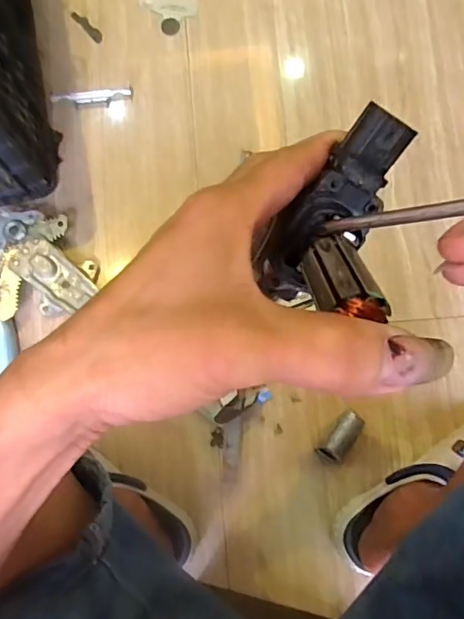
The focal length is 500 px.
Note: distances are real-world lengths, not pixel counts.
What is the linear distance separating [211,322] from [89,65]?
0.794 m

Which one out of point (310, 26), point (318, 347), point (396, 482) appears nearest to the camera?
point (318, 347)

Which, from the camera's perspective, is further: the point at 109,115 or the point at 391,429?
the point at 109,115

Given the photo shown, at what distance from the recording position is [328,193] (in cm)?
20.6

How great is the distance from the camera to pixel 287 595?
2.145 ft

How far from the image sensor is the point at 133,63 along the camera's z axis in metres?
0.810

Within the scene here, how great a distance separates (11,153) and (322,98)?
466 mm

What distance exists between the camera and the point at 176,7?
2.713 feet

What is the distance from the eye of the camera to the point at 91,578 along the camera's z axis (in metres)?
0.311

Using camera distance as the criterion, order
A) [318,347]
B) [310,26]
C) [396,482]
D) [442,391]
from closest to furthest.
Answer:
[318,347] → [396,482] → [442,391] → [310,26]

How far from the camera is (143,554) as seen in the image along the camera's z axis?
37.5 cm

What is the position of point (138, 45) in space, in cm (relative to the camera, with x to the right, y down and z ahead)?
(-15.2, -42.2, 81.7)

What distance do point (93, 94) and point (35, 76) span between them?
96 millimetres

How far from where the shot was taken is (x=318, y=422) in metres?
0.686

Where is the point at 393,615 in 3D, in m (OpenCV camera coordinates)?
(0.128, 0.243, 0.398)

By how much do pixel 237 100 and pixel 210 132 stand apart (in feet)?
0.221

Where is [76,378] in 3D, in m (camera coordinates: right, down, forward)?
(-0.054, 0.024, 0.169)

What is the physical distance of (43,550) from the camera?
0.300 metres

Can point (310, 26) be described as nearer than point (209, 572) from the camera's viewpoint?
No

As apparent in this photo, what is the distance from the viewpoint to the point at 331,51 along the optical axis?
807 millimetres

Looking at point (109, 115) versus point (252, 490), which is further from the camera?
point (109, 115)

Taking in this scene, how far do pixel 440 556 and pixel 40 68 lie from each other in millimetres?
843

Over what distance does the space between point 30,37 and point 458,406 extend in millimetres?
859
